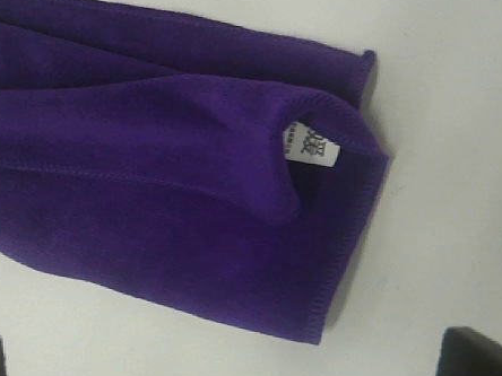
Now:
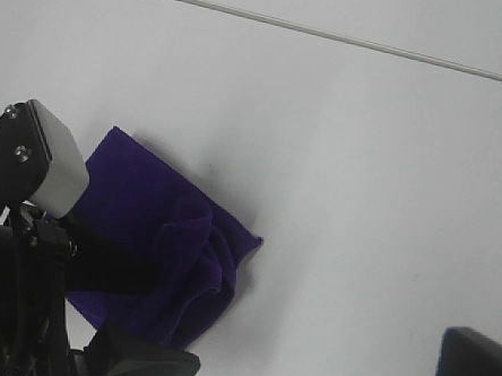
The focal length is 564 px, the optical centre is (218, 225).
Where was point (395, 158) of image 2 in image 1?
[367, 0]
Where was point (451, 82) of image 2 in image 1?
out of view
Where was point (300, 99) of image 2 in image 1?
out of view
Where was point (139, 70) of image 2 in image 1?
out of view
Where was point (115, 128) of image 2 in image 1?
out of view
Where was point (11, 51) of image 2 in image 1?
out of view
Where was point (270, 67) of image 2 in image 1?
out of view
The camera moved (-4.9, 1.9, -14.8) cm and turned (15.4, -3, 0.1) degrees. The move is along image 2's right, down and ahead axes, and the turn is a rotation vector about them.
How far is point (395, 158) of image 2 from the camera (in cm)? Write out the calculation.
Match in image 1: (367, 0)
Lens distortion: small
Corrected for the turn = (367, 0) rotated by (-15.4, 3, -0.1) degrees = (388, 160)
Shift in x = 388 − 395 = -7 px, too small to triangulate
Depth by eye ≈ 40.4 cm
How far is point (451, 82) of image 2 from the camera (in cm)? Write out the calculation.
Match in image 1: out of view, so can't triangulate
Depth by eye ≈ 40.4 cm
